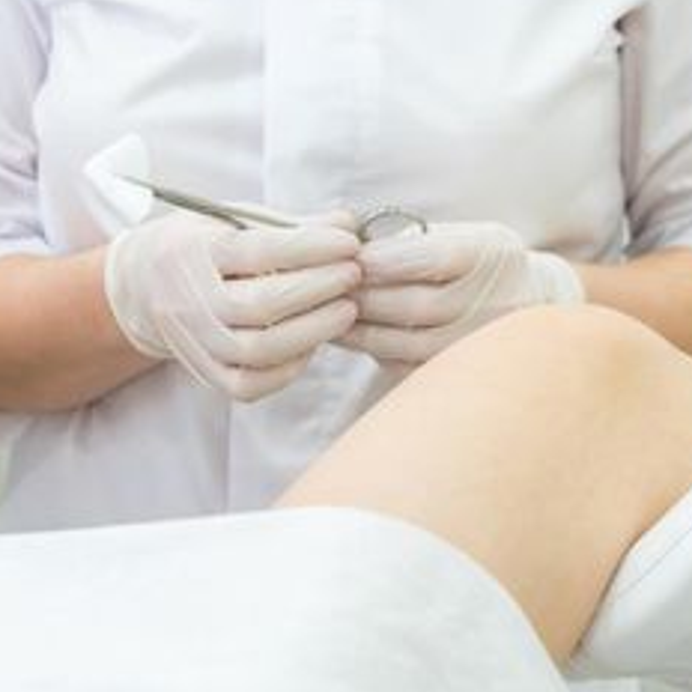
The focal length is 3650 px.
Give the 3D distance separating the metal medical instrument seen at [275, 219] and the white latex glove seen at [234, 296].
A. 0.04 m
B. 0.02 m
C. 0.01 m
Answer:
A
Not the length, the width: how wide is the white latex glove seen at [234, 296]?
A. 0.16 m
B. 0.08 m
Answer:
B
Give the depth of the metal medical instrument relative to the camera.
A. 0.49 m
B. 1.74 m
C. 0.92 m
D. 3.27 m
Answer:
B
